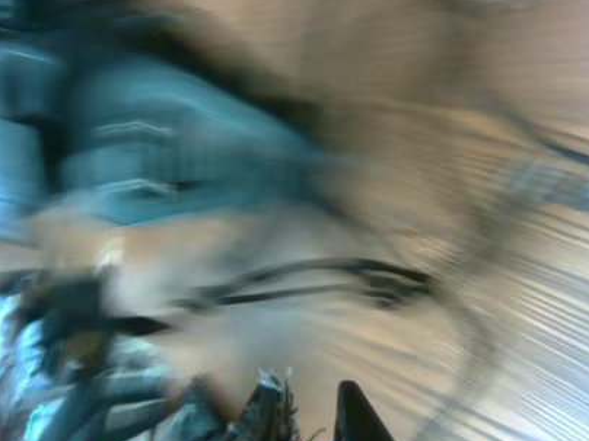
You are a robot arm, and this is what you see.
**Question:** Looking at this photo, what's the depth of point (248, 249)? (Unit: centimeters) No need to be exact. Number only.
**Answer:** 51

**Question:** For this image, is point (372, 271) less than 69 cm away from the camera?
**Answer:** Yes.

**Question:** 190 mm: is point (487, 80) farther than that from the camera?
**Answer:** Yes.

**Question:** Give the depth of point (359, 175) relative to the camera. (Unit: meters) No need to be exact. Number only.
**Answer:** 0.37

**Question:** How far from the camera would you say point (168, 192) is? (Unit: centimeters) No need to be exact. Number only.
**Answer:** 15

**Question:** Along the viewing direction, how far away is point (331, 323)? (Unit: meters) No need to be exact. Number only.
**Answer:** 0.40

